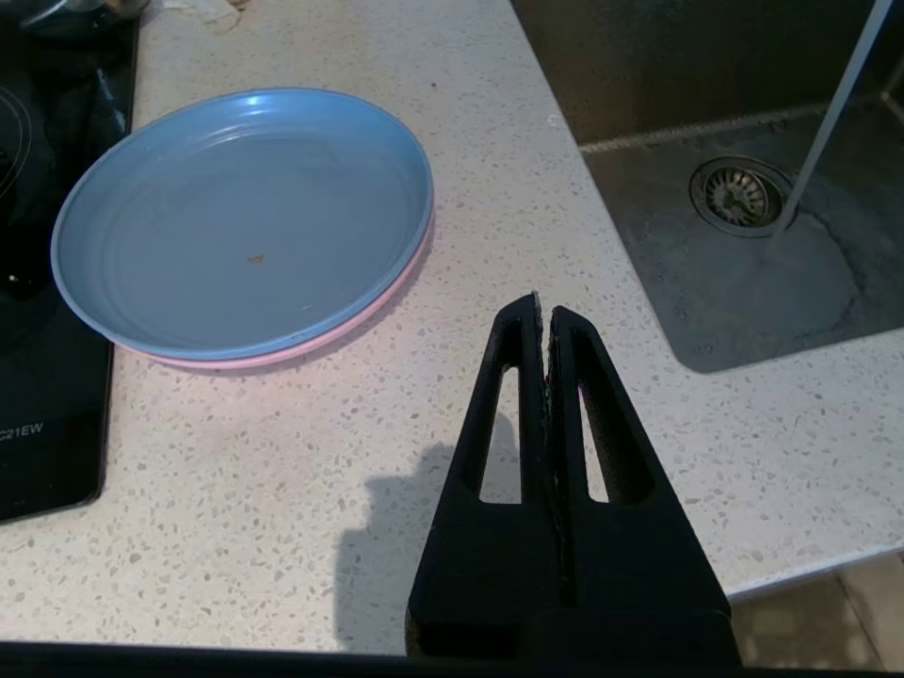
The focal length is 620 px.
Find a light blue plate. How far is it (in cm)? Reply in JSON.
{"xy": [240, 227], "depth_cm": 33.5}
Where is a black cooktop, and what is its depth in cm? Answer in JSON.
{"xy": [2, 106], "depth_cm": 39.9}
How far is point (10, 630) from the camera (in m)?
0.254
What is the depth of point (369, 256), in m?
0.319
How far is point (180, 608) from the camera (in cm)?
25.6
